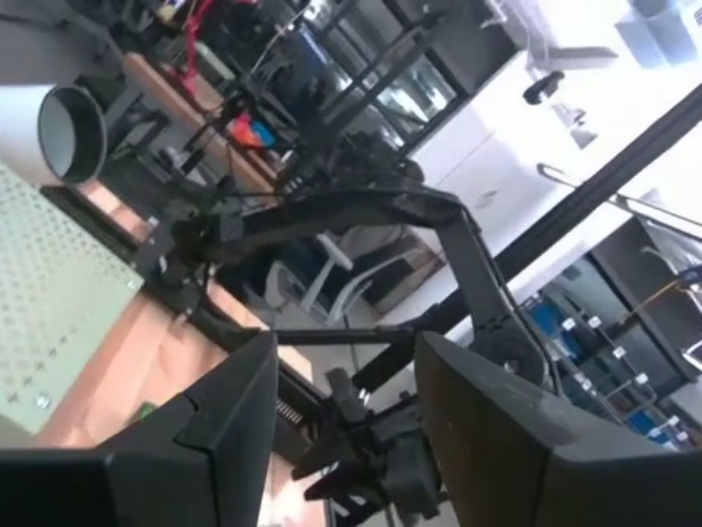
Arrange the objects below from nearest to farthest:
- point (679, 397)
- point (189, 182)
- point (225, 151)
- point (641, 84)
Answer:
point (225, 151)
point (189, 182)
point (641, 84)
point (679, 397)

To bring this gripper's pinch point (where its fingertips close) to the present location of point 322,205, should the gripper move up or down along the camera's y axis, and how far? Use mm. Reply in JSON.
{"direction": "up", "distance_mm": 95}

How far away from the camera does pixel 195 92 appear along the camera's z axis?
205.4 centimetres

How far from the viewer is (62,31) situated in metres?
3.840

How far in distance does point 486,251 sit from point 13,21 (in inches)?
166.03

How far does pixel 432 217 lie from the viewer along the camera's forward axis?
0.555m

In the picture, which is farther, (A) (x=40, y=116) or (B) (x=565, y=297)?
(B) (x=565, y=297)

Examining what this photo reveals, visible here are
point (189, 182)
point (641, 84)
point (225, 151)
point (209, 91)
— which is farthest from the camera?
point (641, 84)

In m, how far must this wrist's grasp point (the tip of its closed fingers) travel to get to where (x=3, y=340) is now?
0.268

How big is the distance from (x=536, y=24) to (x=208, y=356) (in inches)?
190.86

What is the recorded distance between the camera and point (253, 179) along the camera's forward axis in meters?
2.026

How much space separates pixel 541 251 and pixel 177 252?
1.831ft

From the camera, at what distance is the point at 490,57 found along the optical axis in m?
4.949

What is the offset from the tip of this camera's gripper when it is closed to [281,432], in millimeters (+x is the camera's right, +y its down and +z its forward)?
(-98, 216, 543)

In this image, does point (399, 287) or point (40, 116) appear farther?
point (399, 287)

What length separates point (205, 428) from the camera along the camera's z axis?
0.200 feet

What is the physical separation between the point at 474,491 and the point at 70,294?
1.176ft

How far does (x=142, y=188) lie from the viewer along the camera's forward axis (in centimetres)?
264.7

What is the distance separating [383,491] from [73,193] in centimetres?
60.7

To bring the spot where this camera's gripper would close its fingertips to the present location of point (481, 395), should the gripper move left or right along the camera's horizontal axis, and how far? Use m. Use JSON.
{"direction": "right", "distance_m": 0.020}

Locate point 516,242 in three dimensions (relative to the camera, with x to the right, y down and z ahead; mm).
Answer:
(256, -33, 762)

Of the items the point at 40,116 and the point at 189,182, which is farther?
the point at 189,182

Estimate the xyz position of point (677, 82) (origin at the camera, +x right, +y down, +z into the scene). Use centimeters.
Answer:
(209.5, -116.4, 323.3)

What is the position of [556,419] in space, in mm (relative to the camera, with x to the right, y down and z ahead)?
(28, 22, 68)

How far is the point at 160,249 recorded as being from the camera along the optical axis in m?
0.734

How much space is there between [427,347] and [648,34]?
3879mm

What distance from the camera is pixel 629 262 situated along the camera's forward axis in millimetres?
4987
